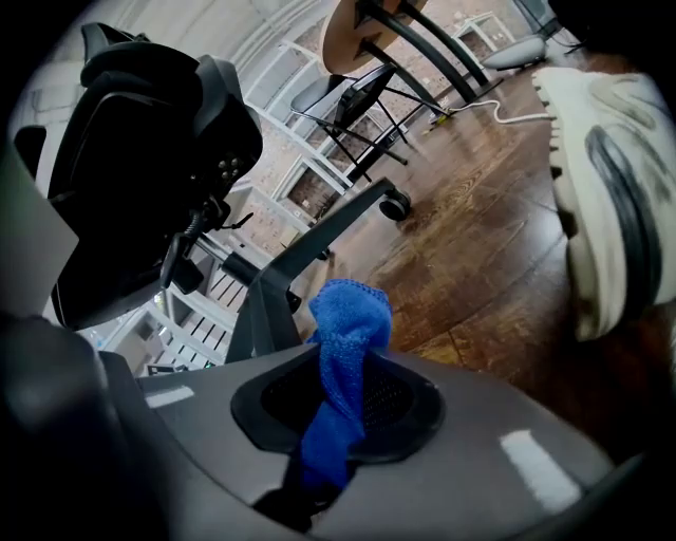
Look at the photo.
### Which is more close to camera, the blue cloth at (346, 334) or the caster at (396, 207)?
blue cloth

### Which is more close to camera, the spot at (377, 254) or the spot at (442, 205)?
spot at (442, 205)

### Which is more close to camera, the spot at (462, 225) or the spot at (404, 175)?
spot at (462, 225)

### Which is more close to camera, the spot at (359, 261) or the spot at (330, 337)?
spot at (330, 337)

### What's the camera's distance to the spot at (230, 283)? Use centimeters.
240.6

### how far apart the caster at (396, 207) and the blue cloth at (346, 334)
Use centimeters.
31.4

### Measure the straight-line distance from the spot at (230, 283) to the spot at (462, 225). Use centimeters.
302.9

